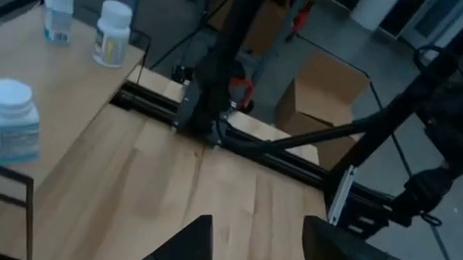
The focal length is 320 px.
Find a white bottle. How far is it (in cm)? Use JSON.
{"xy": [8, 111], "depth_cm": 30.1}
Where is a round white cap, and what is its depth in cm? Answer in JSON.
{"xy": [117, 19], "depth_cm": 49.4}
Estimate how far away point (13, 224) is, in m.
0.449
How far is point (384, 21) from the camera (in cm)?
559.9
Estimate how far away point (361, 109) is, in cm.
352.4
